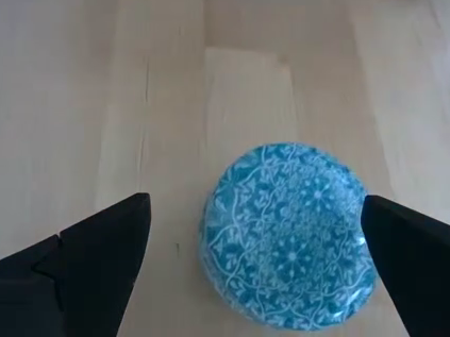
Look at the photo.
Operator: The holder near 289,236 — how far ahead of the fingertips along the approach axis? In m, please.
Robot: 0.006 m
Operator: sideways move needed to align with the holder near 289,236? In m, please.
Robot: 0.013 m right
Operator: Does the robot need to move its hand up or down, as its camera sees things, to point at the holder near 289,236?
Robot: down
